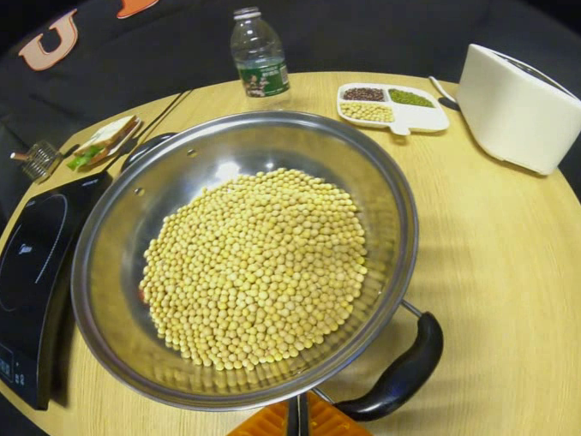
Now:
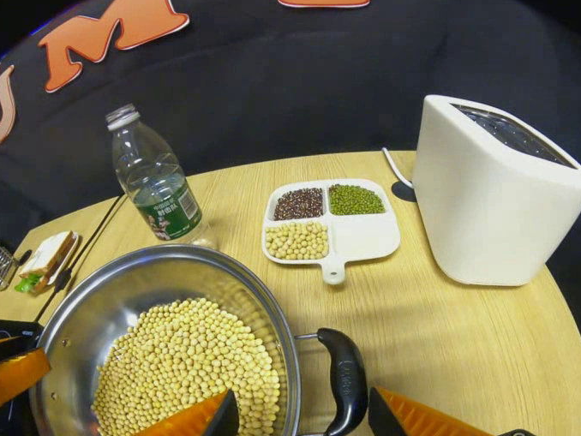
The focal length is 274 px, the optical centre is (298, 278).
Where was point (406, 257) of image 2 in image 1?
[453, 139]
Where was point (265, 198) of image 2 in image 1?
[333, 90]
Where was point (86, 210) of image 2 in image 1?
[144, 106]
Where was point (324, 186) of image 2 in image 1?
[384, 88]
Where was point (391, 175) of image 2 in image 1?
[437, 92]
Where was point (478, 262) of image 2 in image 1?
[510, 146]
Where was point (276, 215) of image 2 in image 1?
[346, 98]
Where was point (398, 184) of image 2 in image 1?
[443, 99]
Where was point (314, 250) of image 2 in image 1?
[383, 117]
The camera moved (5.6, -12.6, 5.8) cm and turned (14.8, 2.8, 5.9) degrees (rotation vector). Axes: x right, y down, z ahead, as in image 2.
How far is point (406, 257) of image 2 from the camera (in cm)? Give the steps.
Match in image 1: (453, 139)
Lens distortion: too large to triangulate
Depth: about 27.6 cm
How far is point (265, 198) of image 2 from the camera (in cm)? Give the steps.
Match in image 1: (333, 90)
Lens distortion: too large to triangulate
Depth: about 39.3 cm
